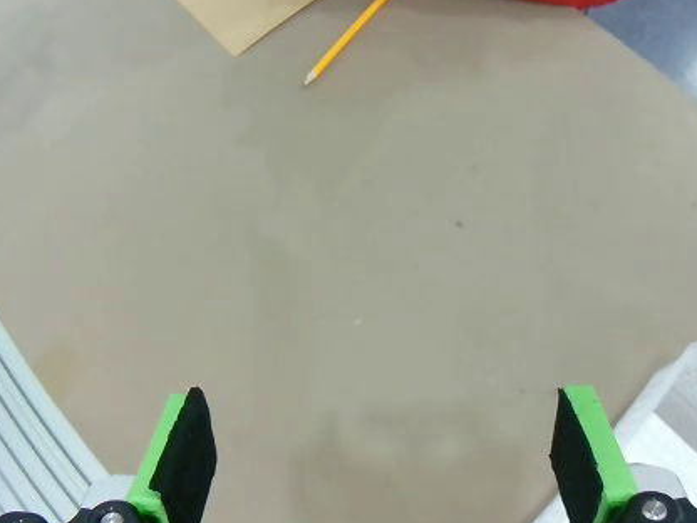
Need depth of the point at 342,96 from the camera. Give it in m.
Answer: Around 0.525 m
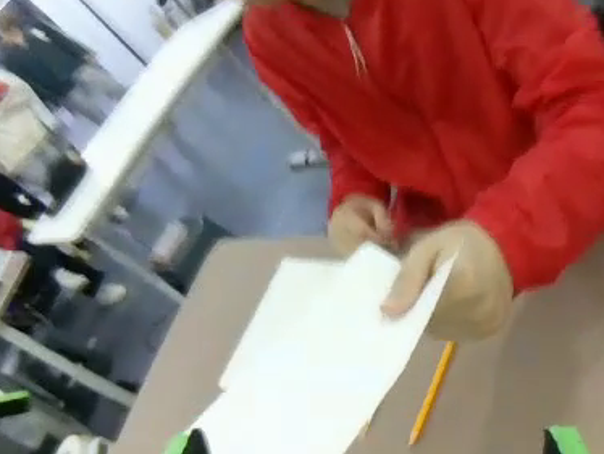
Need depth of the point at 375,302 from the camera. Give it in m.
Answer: Around 0.385 m
